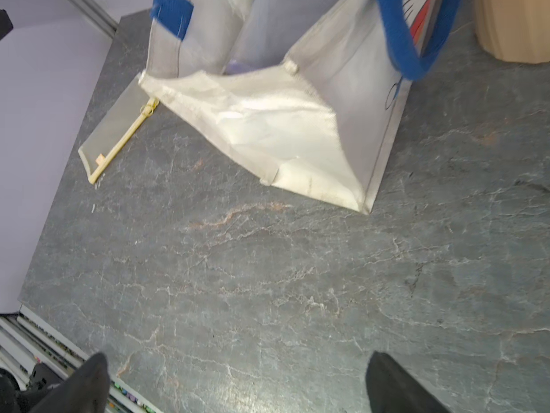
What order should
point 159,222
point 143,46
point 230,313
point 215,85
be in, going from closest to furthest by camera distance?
1. point 215,85
2. point 230,313
3. point 159,222
4. point 143,46

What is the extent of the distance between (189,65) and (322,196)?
0.21 m

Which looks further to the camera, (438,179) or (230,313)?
(230,313)

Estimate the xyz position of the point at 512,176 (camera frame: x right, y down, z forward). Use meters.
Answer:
(0.229, -0.028, 0.327)

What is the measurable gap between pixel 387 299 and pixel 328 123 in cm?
20.0

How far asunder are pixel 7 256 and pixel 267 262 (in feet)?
2.03

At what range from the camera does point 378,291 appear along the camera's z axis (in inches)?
13.46

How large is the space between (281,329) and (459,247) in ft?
0.68

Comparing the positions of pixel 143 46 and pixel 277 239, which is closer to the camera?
pixel 277 239

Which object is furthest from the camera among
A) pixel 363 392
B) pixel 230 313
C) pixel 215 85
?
pixel 230 313

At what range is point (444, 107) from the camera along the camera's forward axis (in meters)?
0.37

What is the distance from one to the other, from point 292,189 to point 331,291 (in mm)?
129

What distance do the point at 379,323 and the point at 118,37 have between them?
81.5cm

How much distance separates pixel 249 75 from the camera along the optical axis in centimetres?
18.3

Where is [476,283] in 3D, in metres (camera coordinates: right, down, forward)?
(0.189, 0.068, 0.314)

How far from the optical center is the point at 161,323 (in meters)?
0.43

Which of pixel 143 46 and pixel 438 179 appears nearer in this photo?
pixel 438 179

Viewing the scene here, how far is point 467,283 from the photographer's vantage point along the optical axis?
316mm

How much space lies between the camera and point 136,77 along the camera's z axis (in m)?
0.62

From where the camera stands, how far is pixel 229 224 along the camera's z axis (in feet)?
1.43

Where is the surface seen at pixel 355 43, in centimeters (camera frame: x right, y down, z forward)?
(5.3, -10.4, 21.3)

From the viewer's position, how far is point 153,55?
244mm

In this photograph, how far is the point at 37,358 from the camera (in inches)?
20.44
